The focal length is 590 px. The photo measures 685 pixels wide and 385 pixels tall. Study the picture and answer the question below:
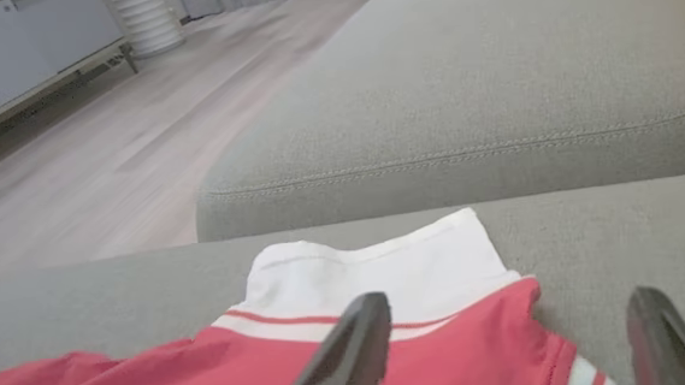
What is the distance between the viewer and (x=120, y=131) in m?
2.38

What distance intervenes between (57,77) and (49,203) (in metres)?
1.14

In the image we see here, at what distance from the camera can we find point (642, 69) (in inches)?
19.33

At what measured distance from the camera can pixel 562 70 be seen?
0.53 meters

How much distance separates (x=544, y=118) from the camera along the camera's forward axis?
19.37 inches

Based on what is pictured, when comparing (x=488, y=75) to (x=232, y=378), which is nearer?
(x=232, y=378)

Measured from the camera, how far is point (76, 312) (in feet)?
1.35

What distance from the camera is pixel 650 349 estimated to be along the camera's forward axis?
8.2cm

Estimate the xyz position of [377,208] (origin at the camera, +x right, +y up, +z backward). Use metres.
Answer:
(0.031, -0.014, -0.544)

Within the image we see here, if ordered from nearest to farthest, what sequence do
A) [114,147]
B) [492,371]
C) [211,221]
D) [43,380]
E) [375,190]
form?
[492,371]
[43,380]
[375,190]
[211,221]
[114,147]

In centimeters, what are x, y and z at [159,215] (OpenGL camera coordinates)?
(-41.8, -6.2, -156.0)

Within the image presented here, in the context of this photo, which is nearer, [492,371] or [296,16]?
[492,371]

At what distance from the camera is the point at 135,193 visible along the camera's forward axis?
69.12 inches

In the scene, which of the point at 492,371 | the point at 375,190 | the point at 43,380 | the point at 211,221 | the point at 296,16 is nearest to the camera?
the point at 492,371

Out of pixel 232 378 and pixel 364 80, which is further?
pixel 364 80

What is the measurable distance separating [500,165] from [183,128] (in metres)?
1.78

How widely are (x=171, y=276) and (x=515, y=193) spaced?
0.880ft

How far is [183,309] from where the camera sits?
1.170 ft

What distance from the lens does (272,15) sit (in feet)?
11.66

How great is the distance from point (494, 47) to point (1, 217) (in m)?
1.76

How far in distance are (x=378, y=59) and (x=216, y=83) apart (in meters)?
1.96

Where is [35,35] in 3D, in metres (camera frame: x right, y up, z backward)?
(-1.191, 0.614, -2.822)

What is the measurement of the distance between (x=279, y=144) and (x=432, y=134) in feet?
0.54
